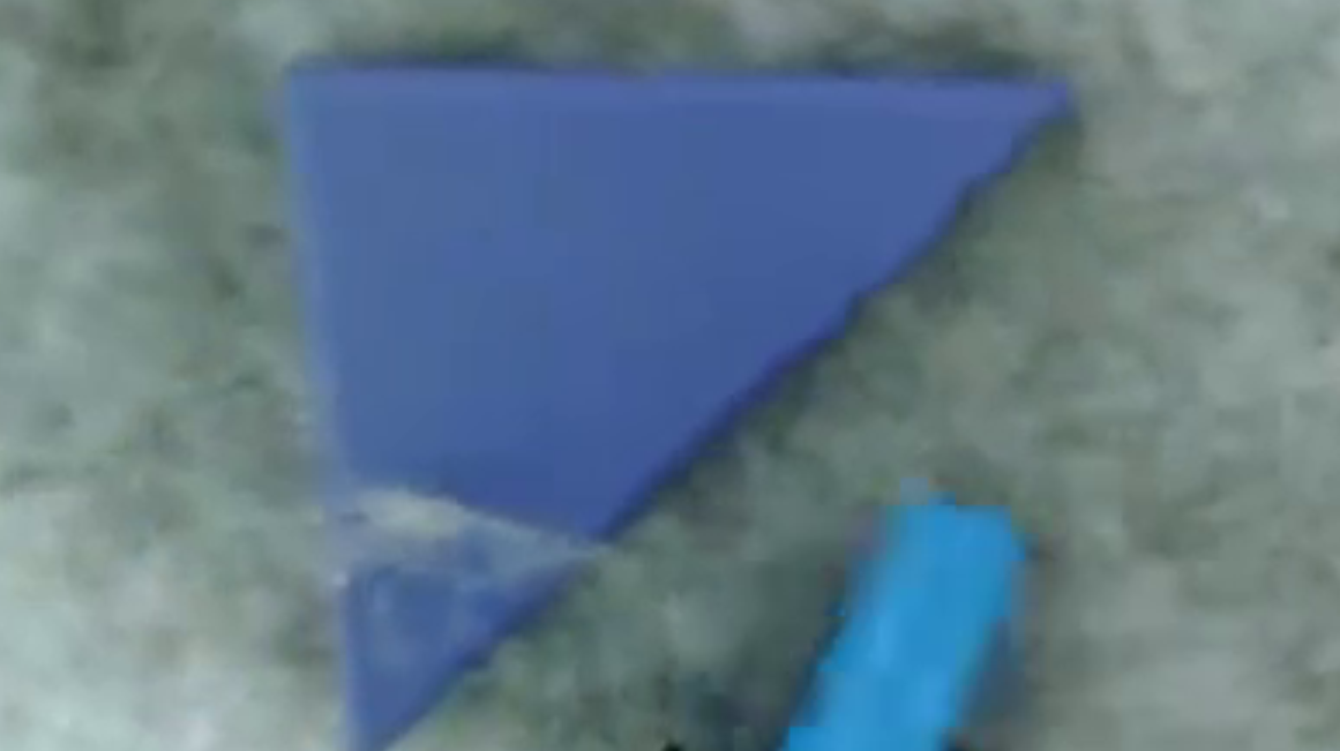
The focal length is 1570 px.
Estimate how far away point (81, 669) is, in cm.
11.7
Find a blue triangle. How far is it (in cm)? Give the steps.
Pixel: (562, 264)
Endpoints: (375, 63), (716, 431)
Size in the image = sqrt((716 - 375)**2 + (431 - 63)**2) = 502 px
Actual size ~ 2.9 cm
Distance from the camera = focal length * actual size / size in the image = 1570 * 2.9 / 502 = 9.1 cm
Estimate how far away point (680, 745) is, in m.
0.117
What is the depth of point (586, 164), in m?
0.092
